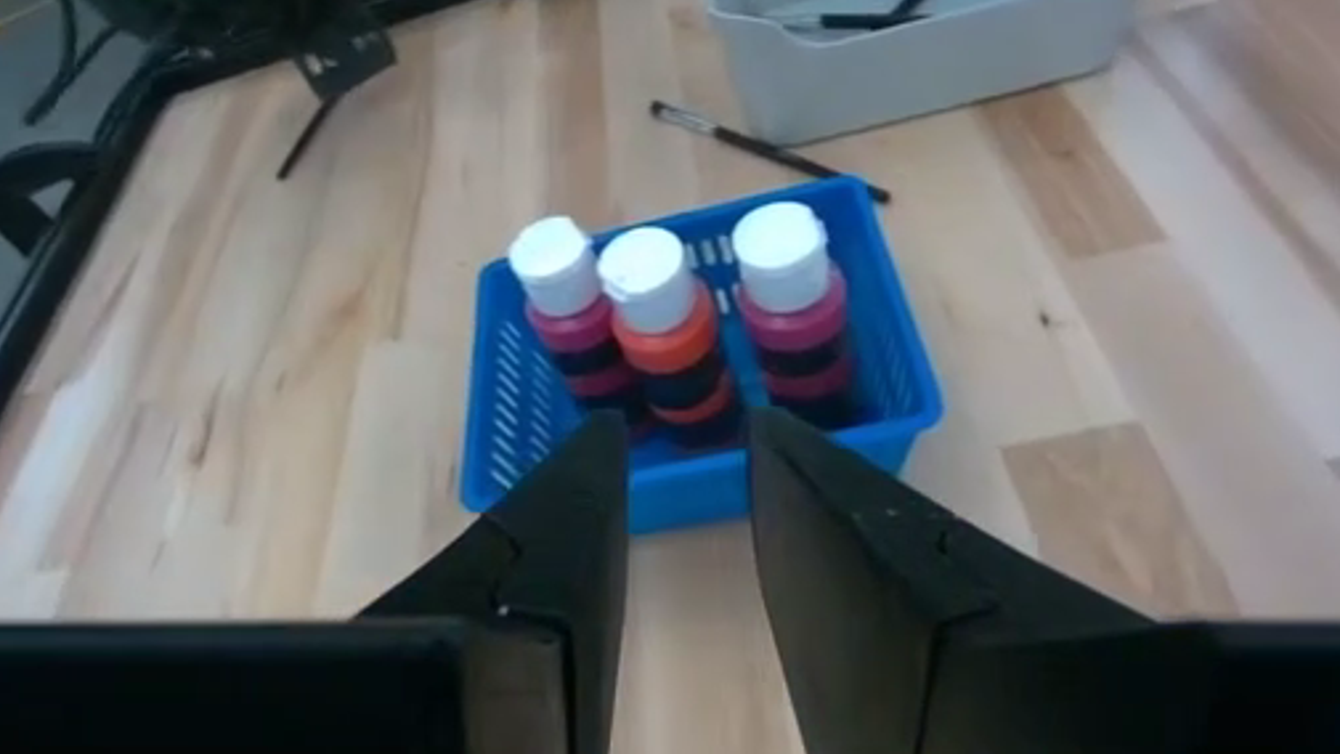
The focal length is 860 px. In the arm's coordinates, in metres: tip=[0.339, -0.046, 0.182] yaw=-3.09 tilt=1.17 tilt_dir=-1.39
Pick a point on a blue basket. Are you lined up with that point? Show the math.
Blue basket: pixel (521, 410)
Going straight down, the gripper lands: below the image
Error right in the image ≈ -0.097 m
Error up in the image ≈ 0.141 m
Image right, in the arm's axes = (cos(yaw), sin(yaw)) = (cos(-3.09), sin(-3.09)) = (-0.999, -0.052)
Image up, in the arm's axes = (-sin(yaw), cos(yaw)) = (0.052, -0.999)
Move = error right * image right + error up * image up = -0.097 * (-0.999, -0.052) + 0.141 * (0.052, -0.999) = (0.104, -0.136) m
Target = tip + move = (0.339, -0.046) + (0.104, -0.136) = (0.443, -0.182) m
Distance to move = sqrt(0.104^2 + (-0.136)^2) = 0.171 m
Lined up (within 0.02 m)? 0.171 >= 0.02, so no
